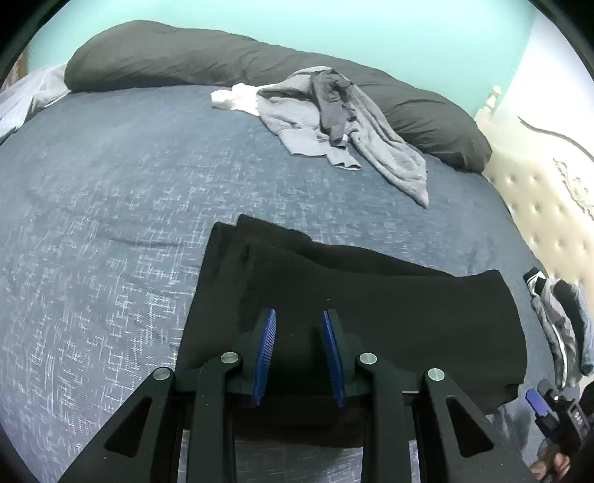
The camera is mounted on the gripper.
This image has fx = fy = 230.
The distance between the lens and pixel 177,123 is 34.2 centimetres.
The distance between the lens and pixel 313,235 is 26.7 centimetres.
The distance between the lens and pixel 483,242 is 45.7 centimetres.
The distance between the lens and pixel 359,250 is 21.8 centimetres.
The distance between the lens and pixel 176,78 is 44.2 centimetres.
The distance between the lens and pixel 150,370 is 12.3 centimetres.
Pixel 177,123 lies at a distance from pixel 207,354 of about 41.7 centimetres.
